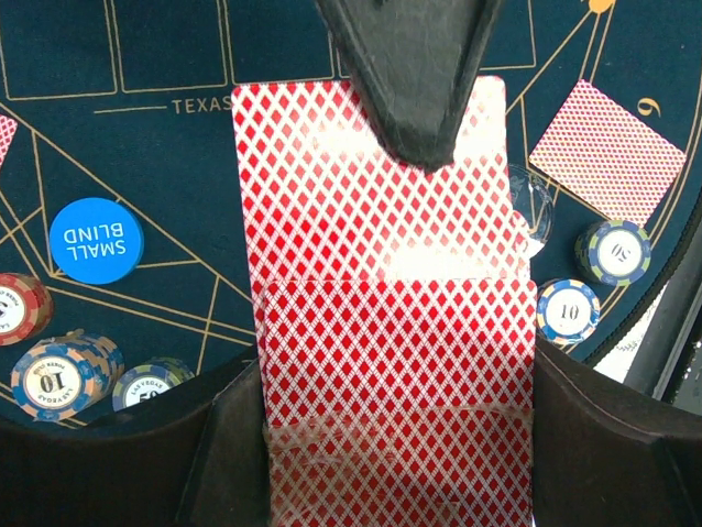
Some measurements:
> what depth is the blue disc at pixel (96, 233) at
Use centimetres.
Around 27.0 centimetres
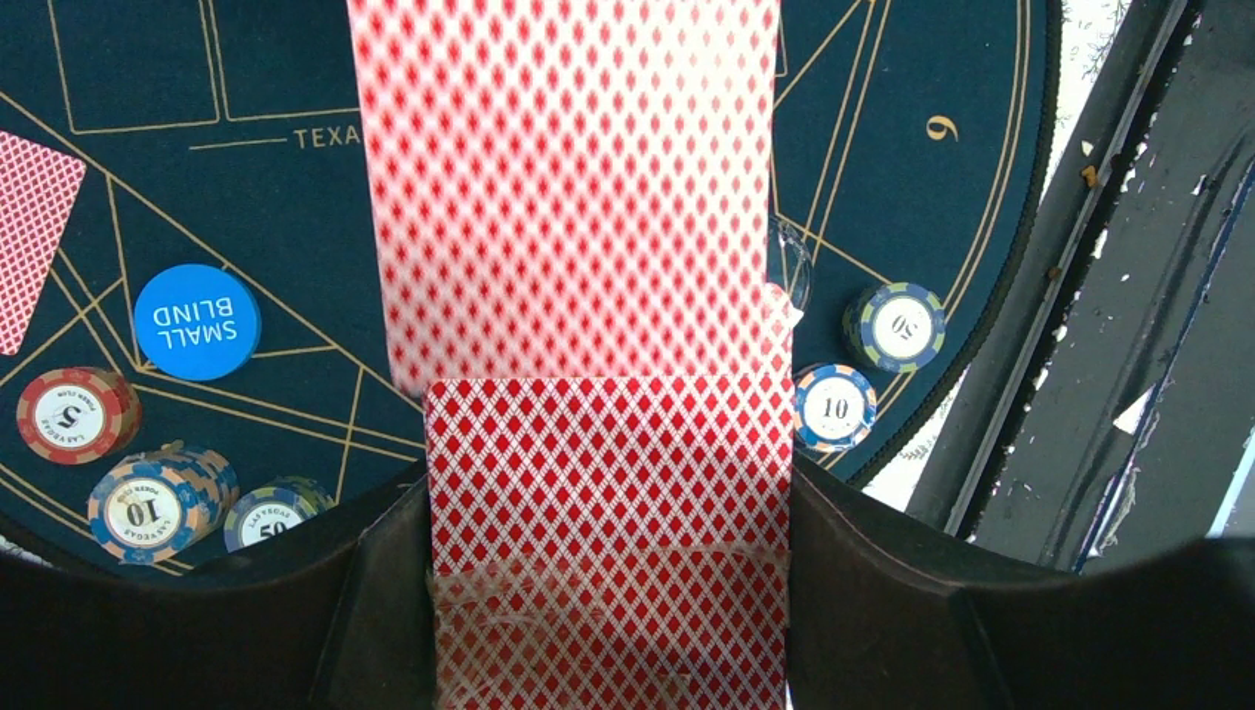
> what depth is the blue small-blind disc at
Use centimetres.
Around 27.0 centimetres
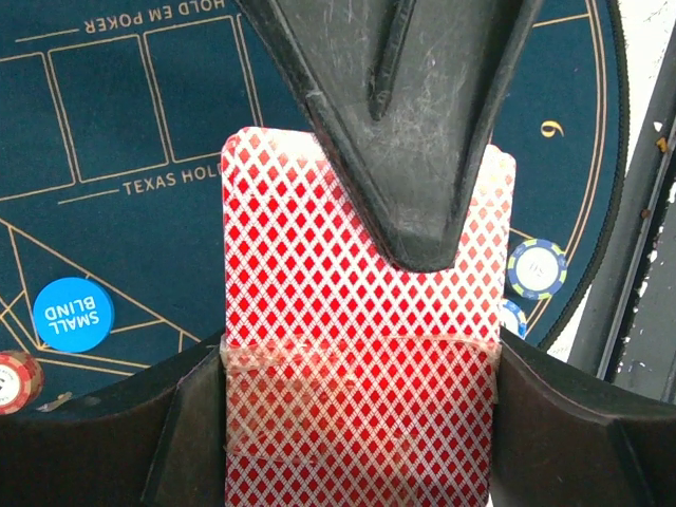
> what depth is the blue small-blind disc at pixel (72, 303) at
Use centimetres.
Around 29.7 centimetres
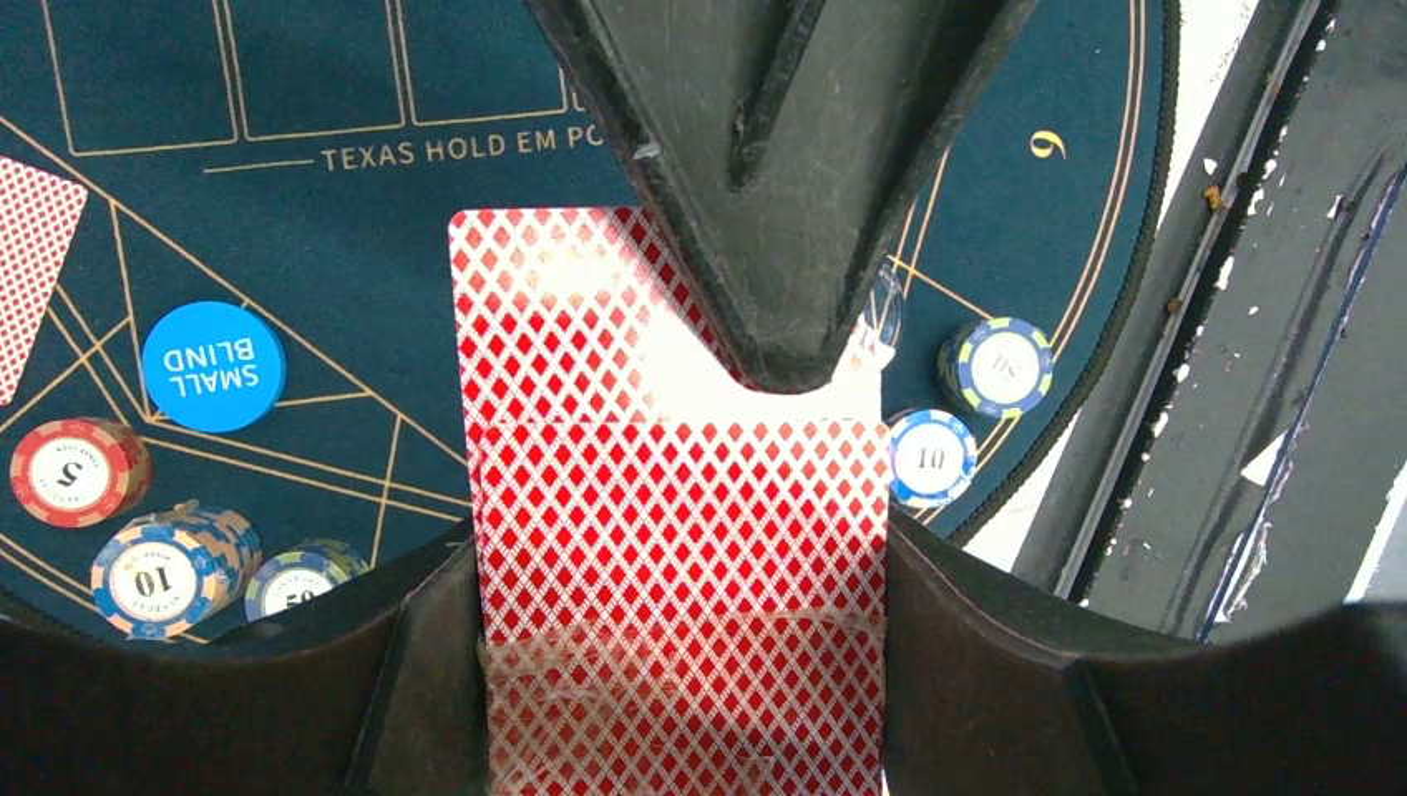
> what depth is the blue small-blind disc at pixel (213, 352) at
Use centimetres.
Around 26.9 centimetres
